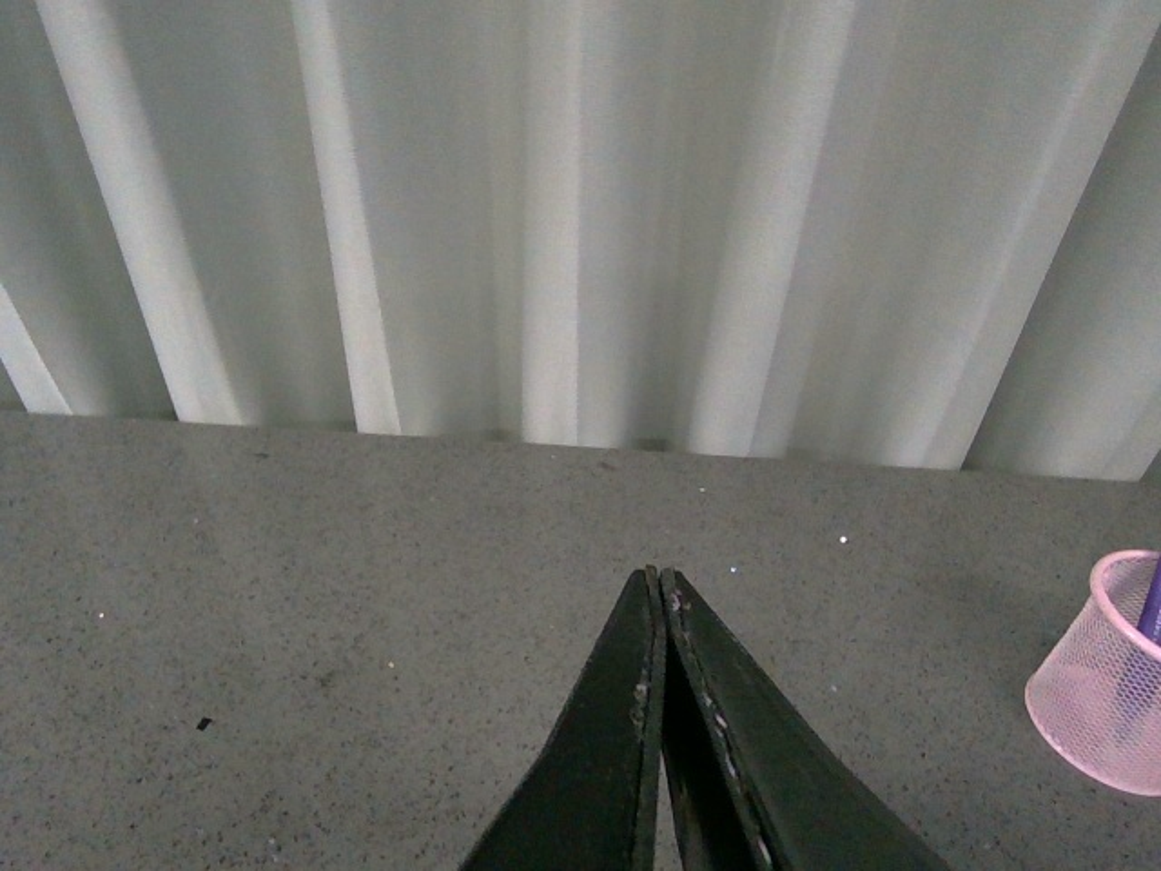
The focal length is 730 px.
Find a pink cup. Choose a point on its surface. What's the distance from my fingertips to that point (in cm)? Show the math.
Where the fingertips would meet: pixel (643, 598), depth ≈ 10.2 cm
Pink cup: pixel (1094, 694), depth ≈ 36.2 cm
Ahead = object depth − fingertip depth = 36.2 − 10.2 = 26.0 cm
Right of the fingertips ≈ 25.1 cm
Down from the fingertips ≈ 10.4 cm
Straight-line distance = √(ahead² + right² + down²) = √(26.0² + 25.1² + 10.4²) = 37.6 cm
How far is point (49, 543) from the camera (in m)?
0.50
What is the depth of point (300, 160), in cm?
51.8
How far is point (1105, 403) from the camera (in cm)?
57.2
